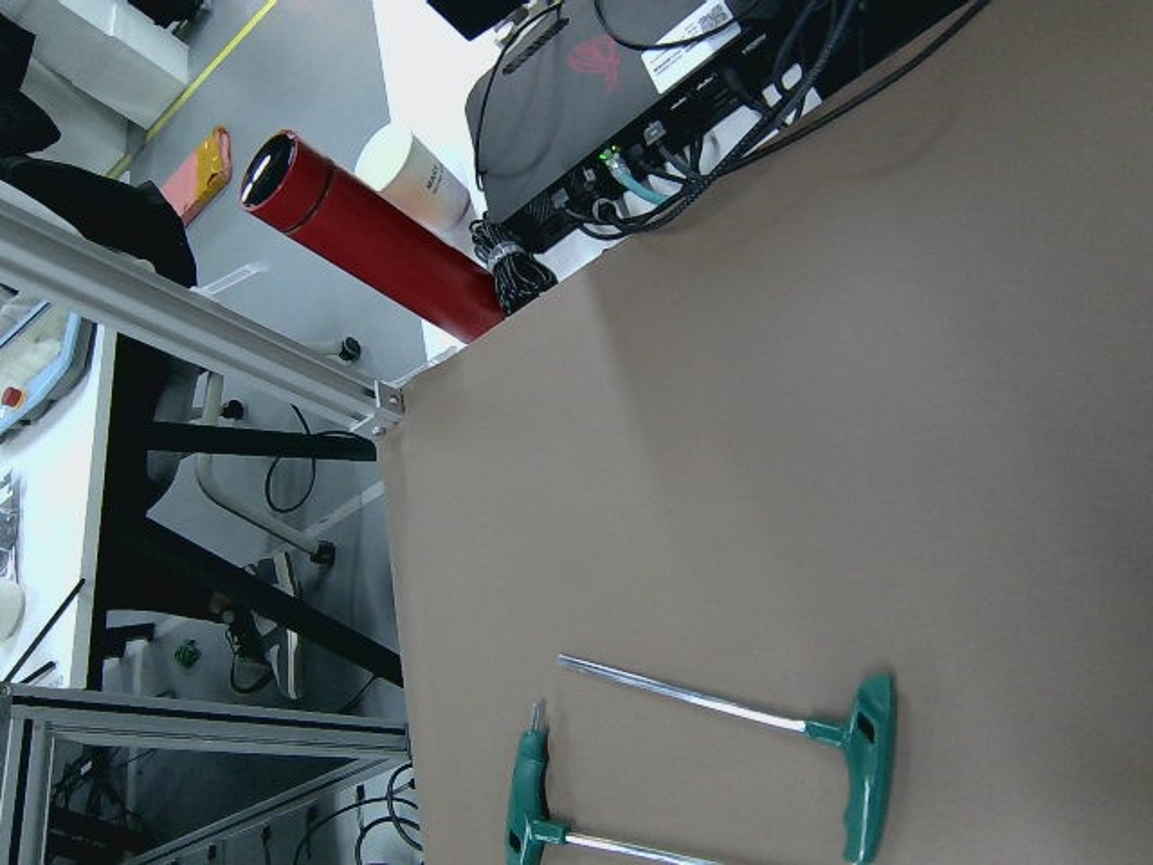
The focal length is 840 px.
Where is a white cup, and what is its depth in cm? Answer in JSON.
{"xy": [399, 166], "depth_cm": 75.0}
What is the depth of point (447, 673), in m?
0.539
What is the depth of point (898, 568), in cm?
39.6
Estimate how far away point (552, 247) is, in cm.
73.0
